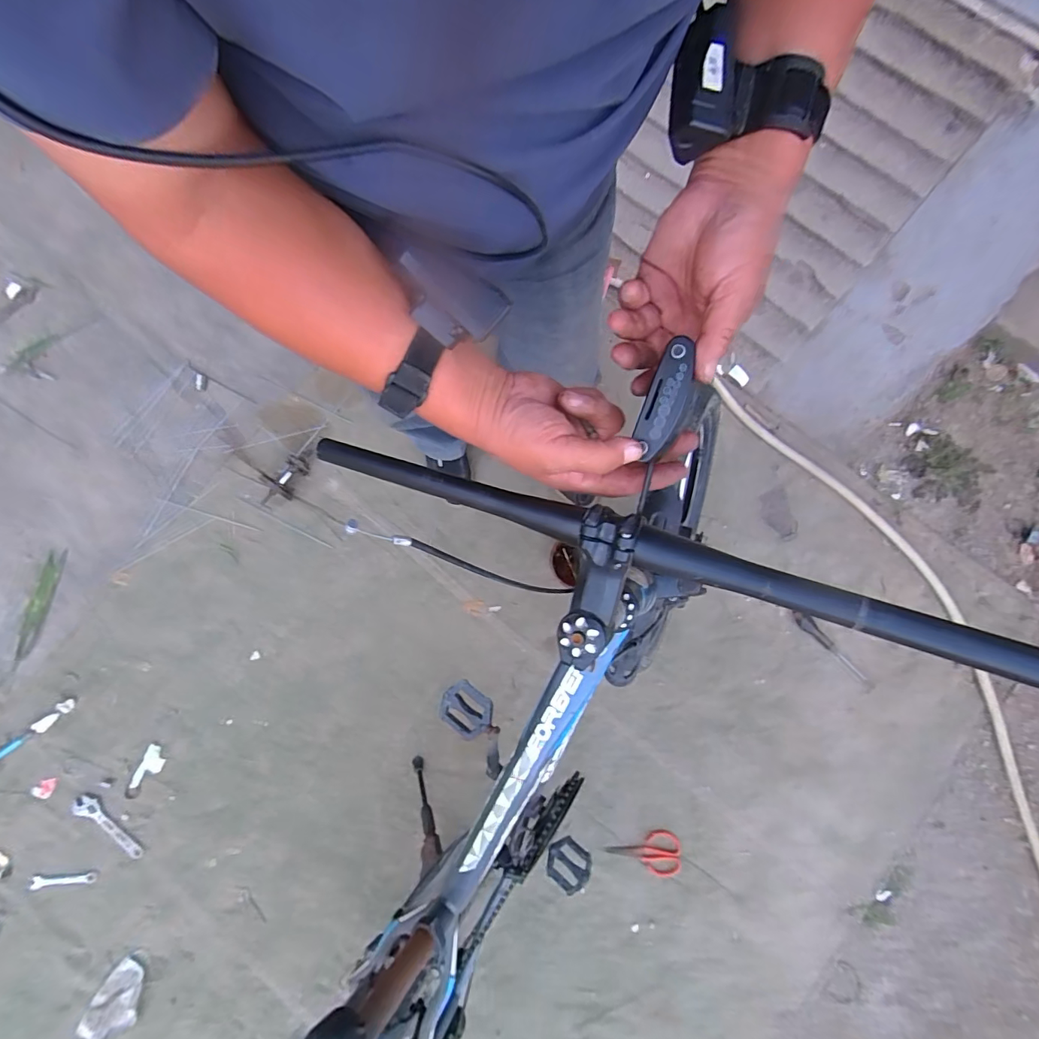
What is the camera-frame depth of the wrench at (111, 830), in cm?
104.7
